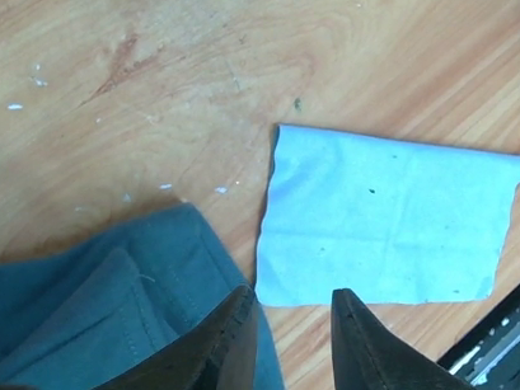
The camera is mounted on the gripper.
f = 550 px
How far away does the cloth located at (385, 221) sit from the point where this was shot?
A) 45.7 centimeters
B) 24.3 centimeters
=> B
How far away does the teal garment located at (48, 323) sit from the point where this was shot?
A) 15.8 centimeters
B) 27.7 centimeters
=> A
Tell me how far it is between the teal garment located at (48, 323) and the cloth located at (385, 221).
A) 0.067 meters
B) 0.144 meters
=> B
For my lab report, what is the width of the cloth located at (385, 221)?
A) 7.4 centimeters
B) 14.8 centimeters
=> A
